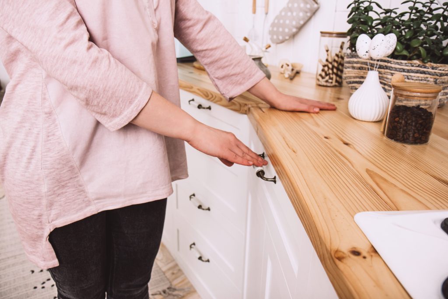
End to end, the wooden spoon at column 393, row 80 spans about 14 centimeters.
Measured end to end, the wooden jar lid at column 416, row 87 is approximately 10 centimeters.
The distance between the lens and the wooden spoon at column 393, row 80 is 103 centimeters.
Between the wooden spoon at column 393, row 80 and the wooden jar lid at column 416, row 87, the distance is 10 centimeters.
